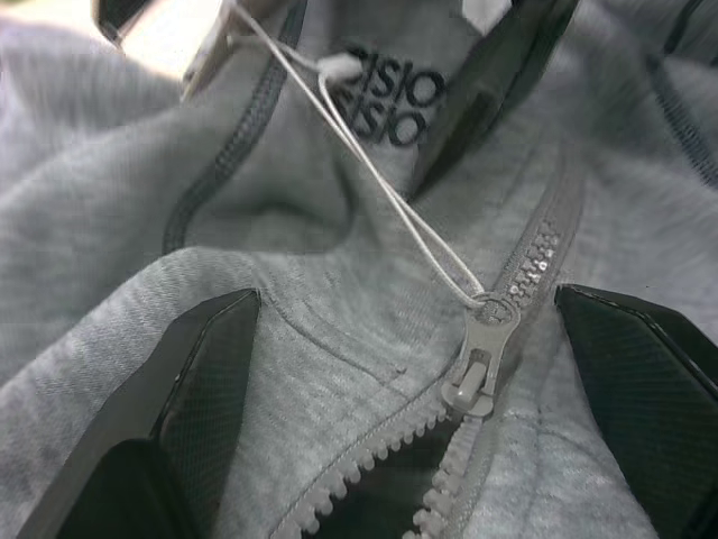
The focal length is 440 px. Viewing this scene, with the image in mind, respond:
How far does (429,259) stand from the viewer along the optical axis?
10.5 cm

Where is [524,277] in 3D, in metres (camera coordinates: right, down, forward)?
(0.041, 0.002, 0.108)

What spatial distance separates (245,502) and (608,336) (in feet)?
0.239

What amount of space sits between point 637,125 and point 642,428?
3.97 inches

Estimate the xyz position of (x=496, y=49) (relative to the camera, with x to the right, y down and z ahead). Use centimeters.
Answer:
(3.3, -5.4, 10.6)

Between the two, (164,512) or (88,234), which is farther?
(88,234)

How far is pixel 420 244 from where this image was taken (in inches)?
4.10

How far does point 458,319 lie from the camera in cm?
9.7

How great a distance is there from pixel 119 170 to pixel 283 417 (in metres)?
0.064

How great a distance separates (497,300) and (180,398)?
67 mm

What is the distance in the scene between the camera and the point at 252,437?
0.083 meters

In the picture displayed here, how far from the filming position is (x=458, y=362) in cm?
9.1

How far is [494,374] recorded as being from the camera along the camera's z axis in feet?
0.285

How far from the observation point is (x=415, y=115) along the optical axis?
0.117 metres

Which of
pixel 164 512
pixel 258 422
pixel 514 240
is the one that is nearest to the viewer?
pixel 164 512

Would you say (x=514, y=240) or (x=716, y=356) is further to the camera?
(x=514, y=240)

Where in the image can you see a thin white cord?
[381, 185]

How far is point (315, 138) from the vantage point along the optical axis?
0.112 m
